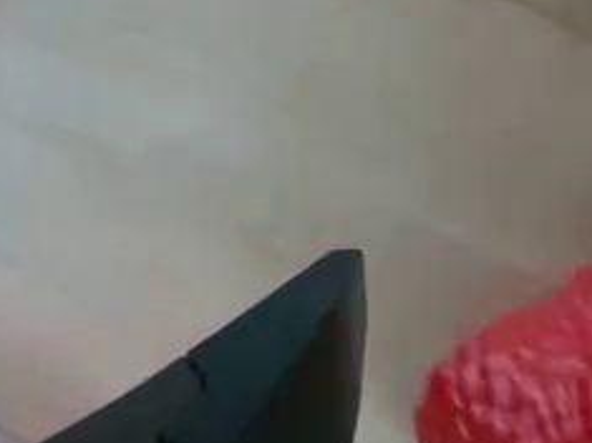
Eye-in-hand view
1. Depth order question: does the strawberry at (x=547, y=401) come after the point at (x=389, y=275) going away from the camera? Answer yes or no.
No
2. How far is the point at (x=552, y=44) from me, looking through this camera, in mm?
Estimated at 106 millimetres.
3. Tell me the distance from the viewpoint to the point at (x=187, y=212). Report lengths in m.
Around 0.132 metres.
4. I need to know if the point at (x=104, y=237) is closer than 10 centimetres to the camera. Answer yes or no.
No
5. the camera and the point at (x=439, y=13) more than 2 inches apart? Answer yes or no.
Yes
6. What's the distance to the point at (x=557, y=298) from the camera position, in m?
About 0.104 metres.
